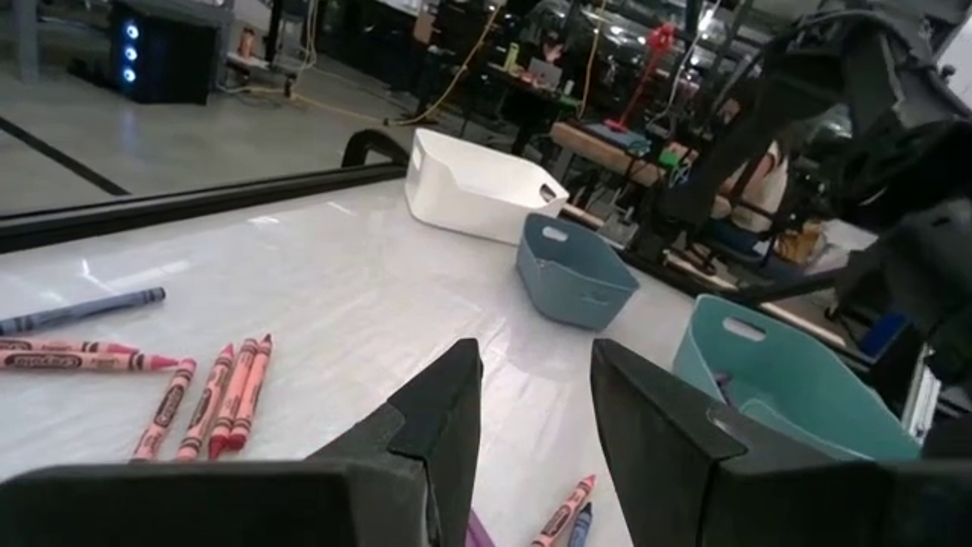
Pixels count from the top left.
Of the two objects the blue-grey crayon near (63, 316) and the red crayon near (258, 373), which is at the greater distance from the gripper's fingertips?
The blue-grey crayon.
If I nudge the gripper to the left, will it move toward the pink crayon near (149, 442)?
Yes.
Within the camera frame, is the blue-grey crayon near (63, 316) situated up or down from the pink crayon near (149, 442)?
Up.
